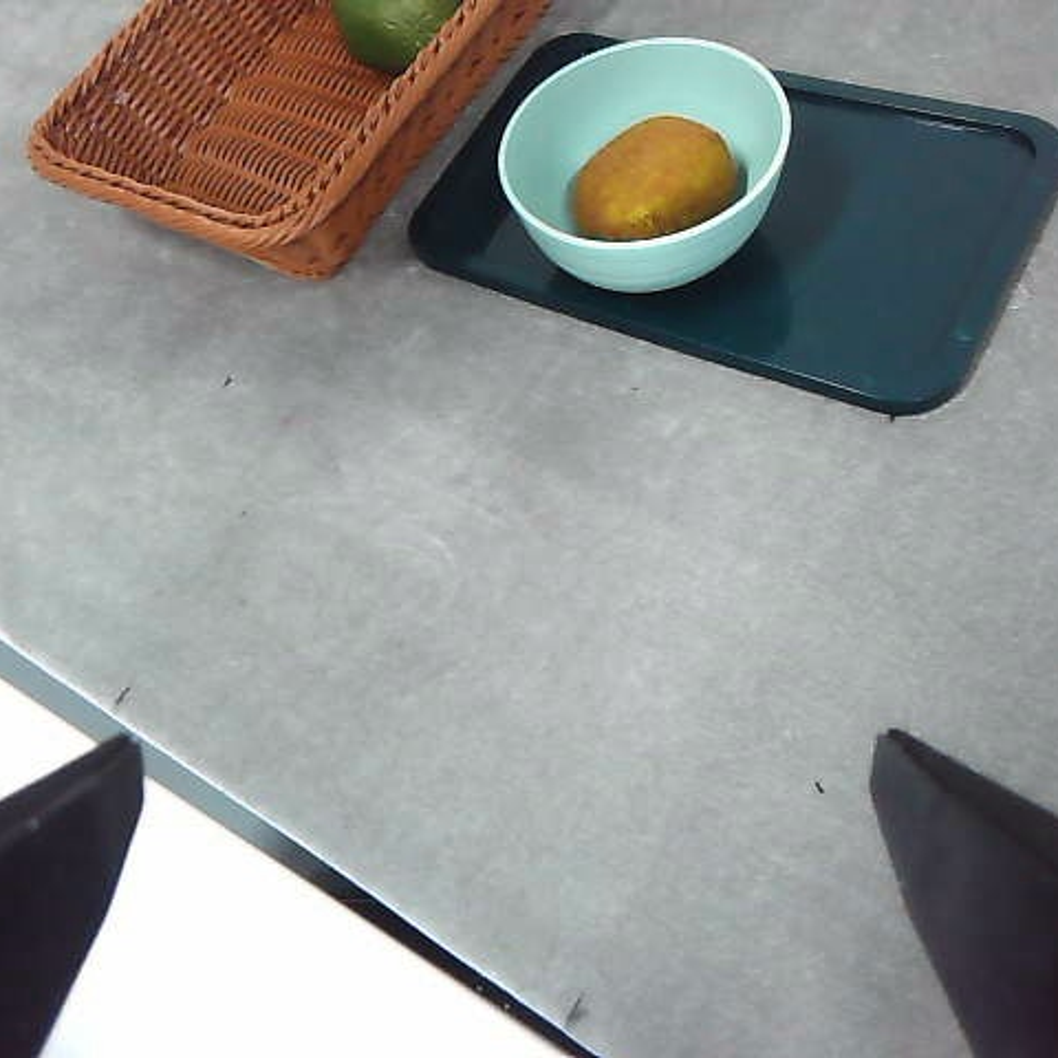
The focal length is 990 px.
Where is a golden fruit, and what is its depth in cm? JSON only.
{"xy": [660, 177], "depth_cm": 40.9}
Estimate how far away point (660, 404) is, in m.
0.422
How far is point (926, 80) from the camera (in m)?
0.473
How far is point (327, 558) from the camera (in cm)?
42.1
